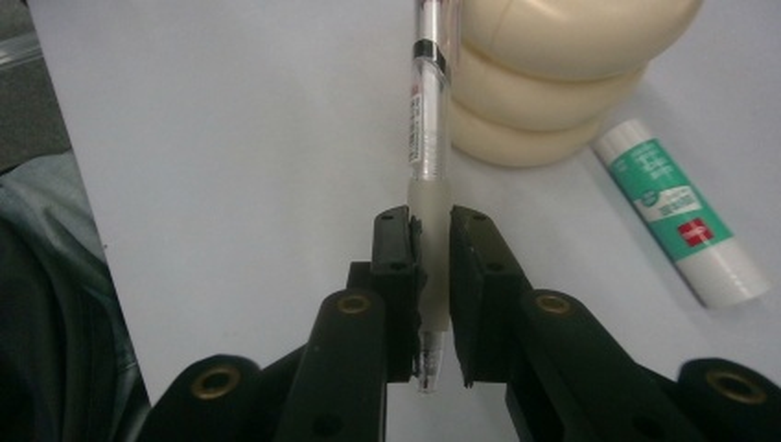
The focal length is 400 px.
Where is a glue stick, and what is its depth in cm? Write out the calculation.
Location: (717, 267)
Edge pixels: (611, 131), (742, 300)
Apparent span = sqrt((742 - 611)^2 + (300 - 131)^2) = 214 px
Real span: about 9.4 cm
Distance = focal length * real span / apparent span = 400 * 9.4 / 214 = 17.6 cm
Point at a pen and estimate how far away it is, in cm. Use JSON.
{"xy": [430, 199], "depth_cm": 9.5}
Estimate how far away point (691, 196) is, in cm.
18.3
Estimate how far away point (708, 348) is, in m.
0.180
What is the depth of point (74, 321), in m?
0.241
